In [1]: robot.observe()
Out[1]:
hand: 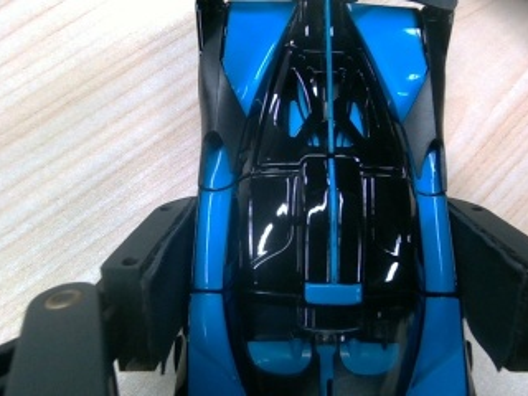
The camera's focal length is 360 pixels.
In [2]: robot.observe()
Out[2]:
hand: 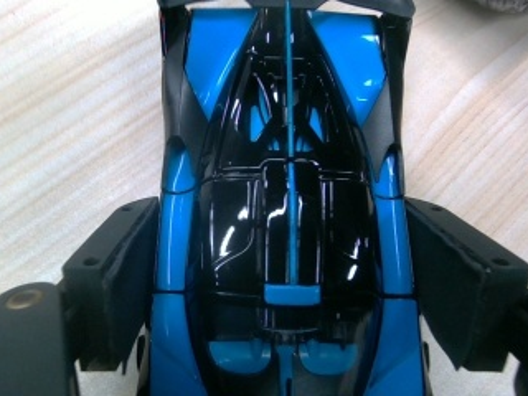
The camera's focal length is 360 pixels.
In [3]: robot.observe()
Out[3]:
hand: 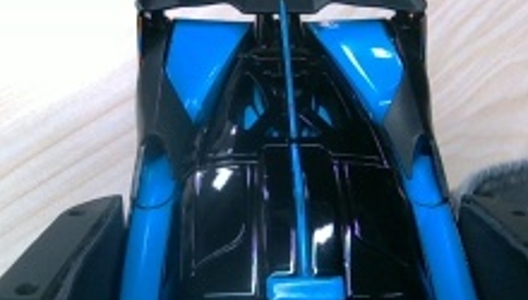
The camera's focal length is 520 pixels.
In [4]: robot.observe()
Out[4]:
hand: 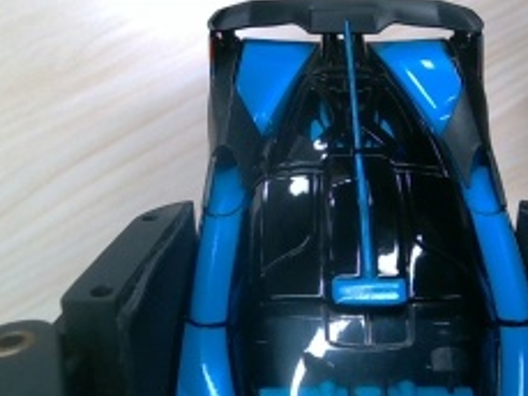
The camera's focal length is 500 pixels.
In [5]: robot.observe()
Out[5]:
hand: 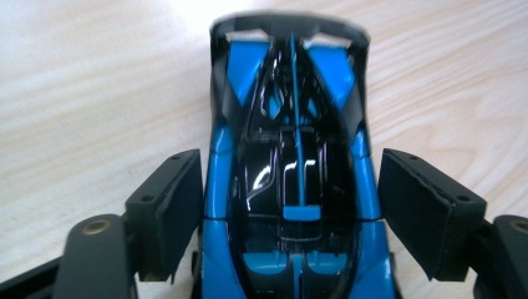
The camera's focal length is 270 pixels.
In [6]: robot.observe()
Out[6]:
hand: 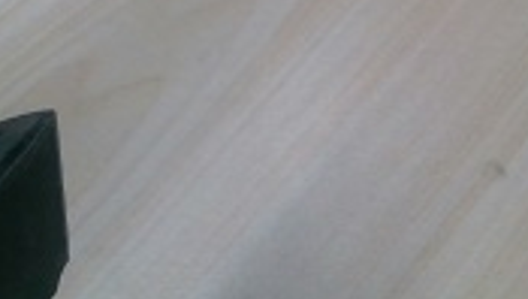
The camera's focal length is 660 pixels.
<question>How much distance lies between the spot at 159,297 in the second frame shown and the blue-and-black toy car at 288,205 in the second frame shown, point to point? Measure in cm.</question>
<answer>3.3</answer>
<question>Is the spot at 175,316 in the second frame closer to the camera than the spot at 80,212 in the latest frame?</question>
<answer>yes</answer>
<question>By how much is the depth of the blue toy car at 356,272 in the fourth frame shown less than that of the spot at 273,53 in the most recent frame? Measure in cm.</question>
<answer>10.9</answer>
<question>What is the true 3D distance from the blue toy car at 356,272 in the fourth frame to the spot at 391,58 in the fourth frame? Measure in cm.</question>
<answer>4.5</answer>
